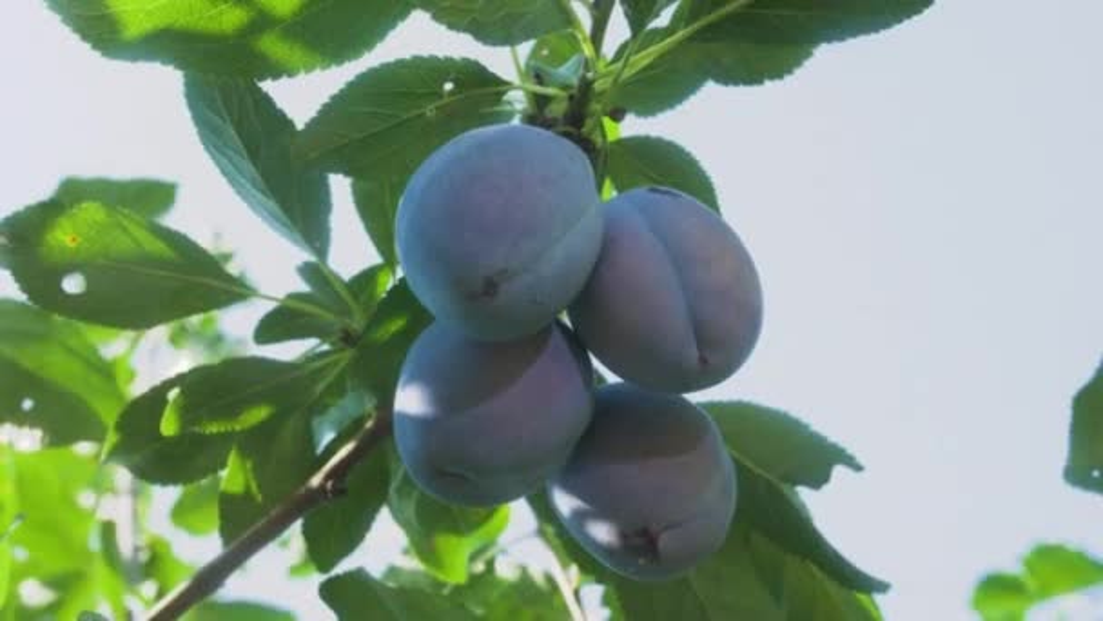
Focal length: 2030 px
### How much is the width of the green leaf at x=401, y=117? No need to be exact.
1 inch

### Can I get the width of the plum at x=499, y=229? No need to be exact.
2 inches

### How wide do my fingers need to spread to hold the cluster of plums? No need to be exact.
3 inches

